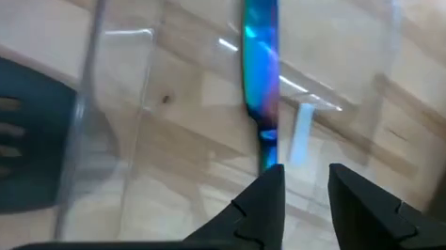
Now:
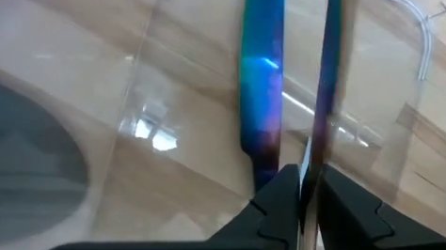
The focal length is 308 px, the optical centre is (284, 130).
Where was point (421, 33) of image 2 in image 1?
[390, 9]
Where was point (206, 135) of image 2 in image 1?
[216, 107]
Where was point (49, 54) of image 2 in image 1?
[76, 45]
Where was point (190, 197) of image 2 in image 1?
[206, 160]
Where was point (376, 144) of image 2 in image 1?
[354, 107]
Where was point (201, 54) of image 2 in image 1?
[207, 37]
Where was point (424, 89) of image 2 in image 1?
[392, 58]
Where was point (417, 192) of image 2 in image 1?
[388, 144]
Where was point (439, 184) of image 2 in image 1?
[406, 137]
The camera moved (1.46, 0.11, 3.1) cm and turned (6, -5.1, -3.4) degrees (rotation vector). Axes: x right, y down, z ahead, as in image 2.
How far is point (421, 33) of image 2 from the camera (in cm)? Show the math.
In image 1: (390, 9)
Lens distortion: small
Corrected for the turn = (390, 9) rotated by (-6, 5.1, 3.4) degrees = (424, 49)
Disparity in y = 49 - 33 = 16 px
Pixels from centre = 49 - 130 = -81 px
Depth = (focal length · move down - pixels from centre · move ahead) / disparity = (308 · 0.11 - (-81) · 3.1) / 16 = (33.88 - (-251.1)) / 16 = 284.98 / 16 = 17.8 cm
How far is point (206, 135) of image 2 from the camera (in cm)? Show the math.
In image 1: (216, 107)
Lens distortion: small
Corrected for the turn = (216, 107) rotated by (-6, 5.1, 3.4) degrees = (245, 136)
Disparity in x = 245 - 206 = 39 px
Pixels from centre = 245 - 284 = -39 px
Depth = (focal length · move right - pixels from centre · move ahead) / disparity = (308 · 1.46 - (-39) · 3.1) / 39 = (449.68 - (-120.9)) / 39 = 570.58 / 39 = 14.6 cm
